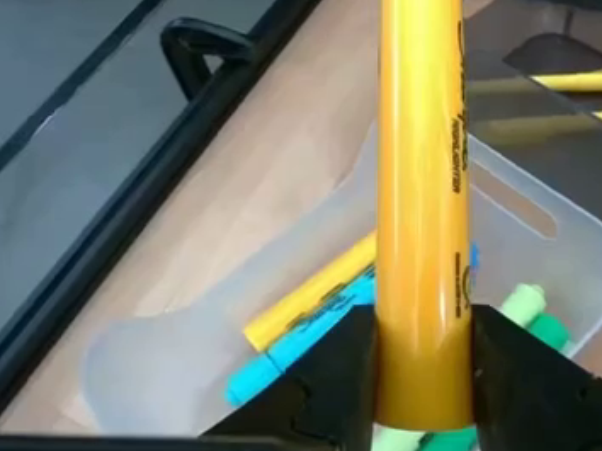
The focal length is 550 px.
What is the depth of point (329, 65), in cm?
41.0
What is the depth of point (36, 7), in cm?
200.5
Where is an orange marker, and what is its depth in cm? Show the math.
Location: (424, 128)
Edge pixels: (378, 179), (466, 179)
Span in the image = 466 - 378 = 88 px
Real span ≈ 1.8 cm
Distance = focal length * real span / span in the image = 550 * 1.8 / 88 = 11.2 cm
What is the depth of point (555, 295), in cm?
27.0
